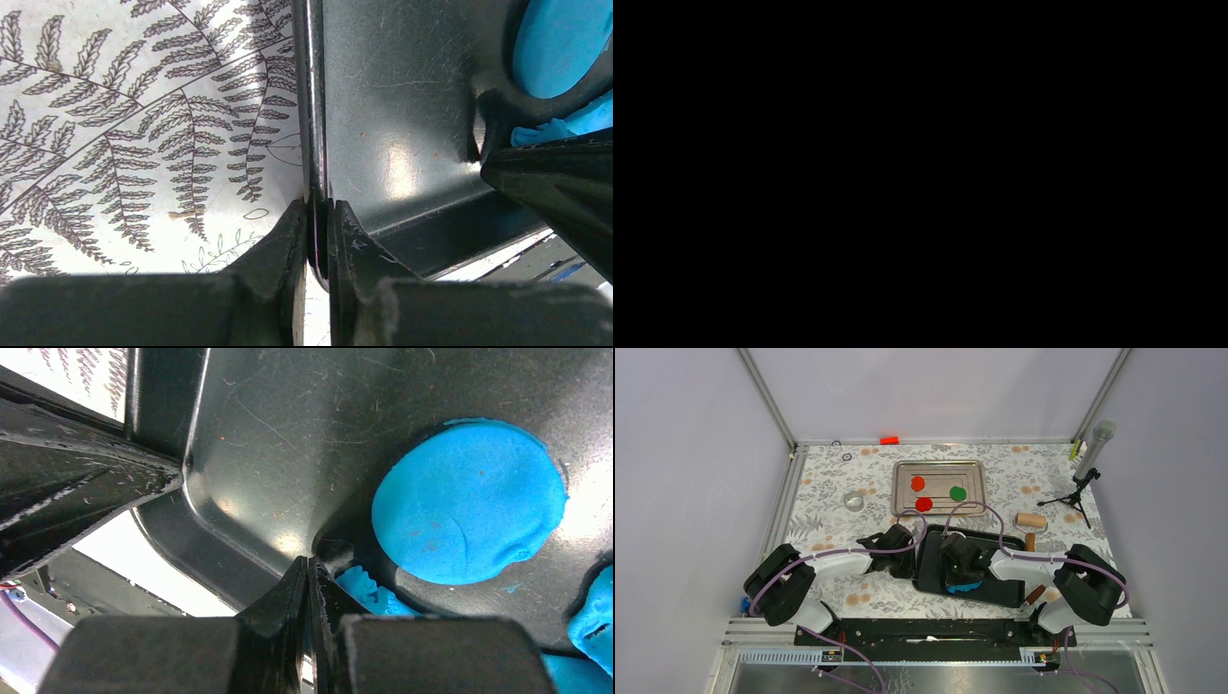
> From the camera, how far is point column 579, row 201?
about 13.8cm
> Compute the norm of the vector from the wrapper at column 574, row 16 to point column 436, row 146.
about 7.6cm
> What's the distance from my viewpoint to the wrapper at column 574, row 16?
about 14.8cm
